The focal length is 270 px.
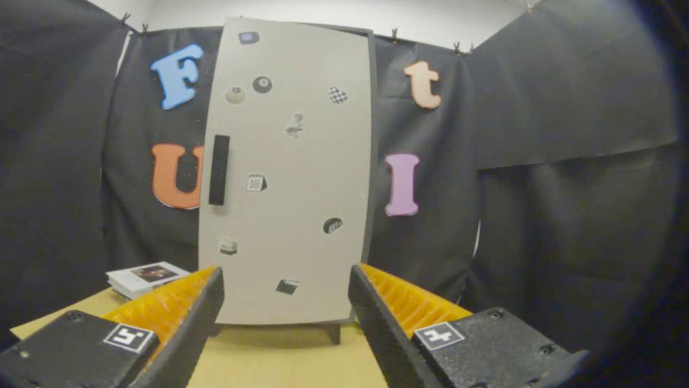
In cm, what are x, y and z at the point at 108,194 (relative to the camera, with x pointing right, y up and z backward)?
(-105.3, -3.9, -87.1)

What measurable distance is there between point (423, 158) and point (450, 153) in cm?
14.9

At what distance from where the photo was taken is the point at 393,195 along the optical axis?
1.142 m

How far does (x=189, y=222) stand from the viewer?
0.967m

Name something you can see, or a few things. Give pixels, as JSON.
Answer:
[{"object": "tall pale grey shoe cabinet", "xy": [291, 177]}, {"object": "wooden table", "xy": [279, 377]}, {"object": "dark vertical handle", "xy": [218, 170]}]

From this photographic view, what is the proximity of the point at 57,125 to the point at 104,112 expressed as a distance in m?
0.291

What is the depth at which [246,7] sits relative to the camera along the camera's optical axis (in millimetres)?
1184

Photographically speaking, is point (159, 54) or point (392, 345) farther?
point (159, 54)

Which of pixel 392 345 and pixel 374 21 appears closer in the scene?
pixel 392 345

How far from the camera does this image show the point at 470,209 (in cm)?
117.2

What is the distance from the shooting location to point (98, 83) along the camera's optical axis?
2.306 ft

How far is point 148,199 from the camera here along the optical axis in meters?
0.923

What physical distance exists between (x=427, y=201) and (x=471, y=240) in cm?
33.4

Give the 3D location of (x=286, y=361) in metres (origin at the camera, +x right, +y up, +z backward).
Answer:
(-0.114, -0.533, -0.583)

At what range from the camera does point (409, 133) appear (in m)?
1.154

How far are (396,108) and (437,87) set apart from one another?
10.68 inches

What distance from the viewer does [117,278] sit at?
0.596 metres

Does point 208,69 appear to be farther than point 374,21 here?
No
